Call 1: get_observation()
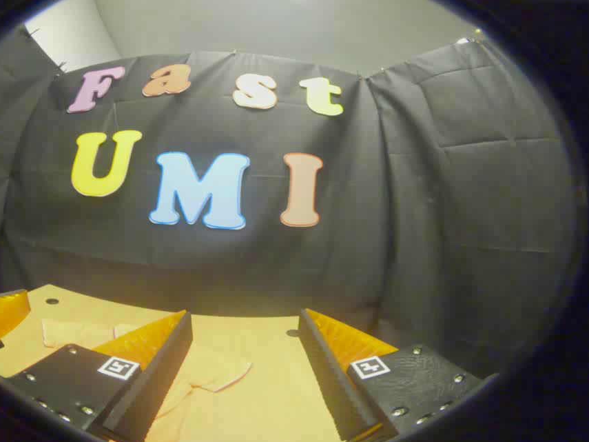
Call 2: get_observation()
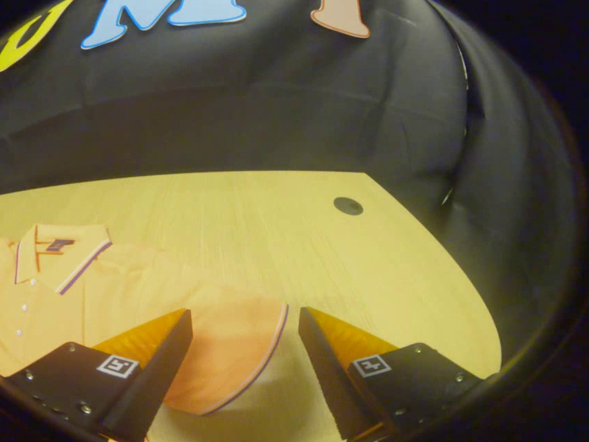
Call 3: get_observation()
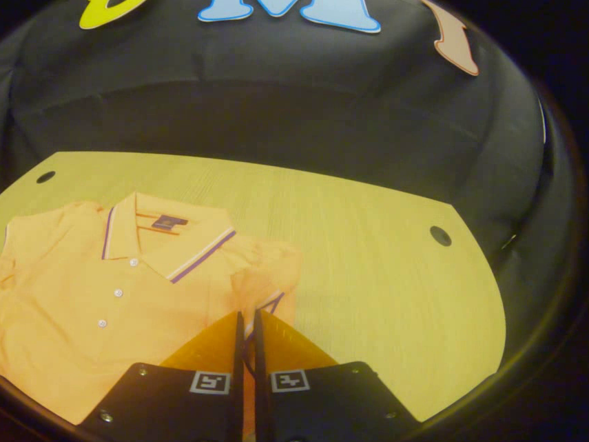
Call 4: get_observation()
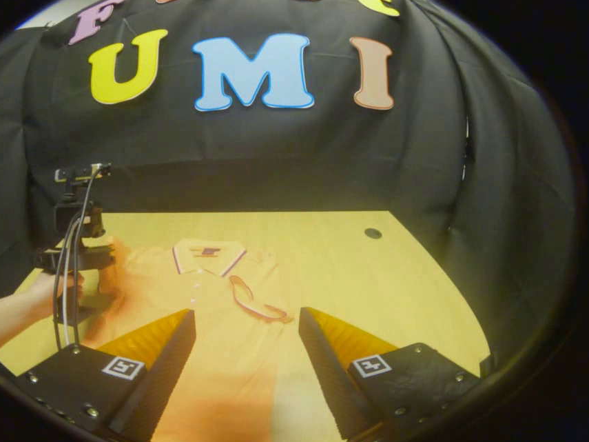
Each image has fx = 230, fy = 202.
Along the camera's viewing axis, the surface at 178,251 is 45.3 centimeters out.
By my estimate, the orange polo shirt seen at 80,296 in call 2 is 12.3 centimeters from the camera.
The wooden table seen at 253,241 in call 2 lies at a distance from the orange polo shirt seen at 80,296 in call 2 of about 21.2 centimeters.
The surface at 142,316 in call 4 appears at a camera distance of 28.8 centimeters.
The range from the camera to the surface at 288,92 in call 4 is 54.4 centimeters.
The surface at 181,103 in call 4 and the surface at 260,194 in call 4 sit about 41.3 centimeters from each other.
